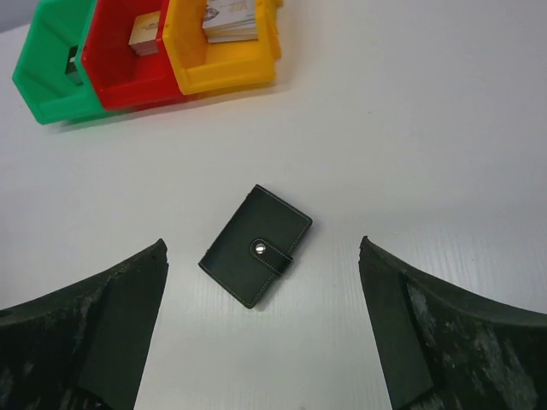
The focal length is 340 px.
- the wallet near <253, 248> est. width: 102 mm
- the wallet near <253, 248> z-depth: 323 mm
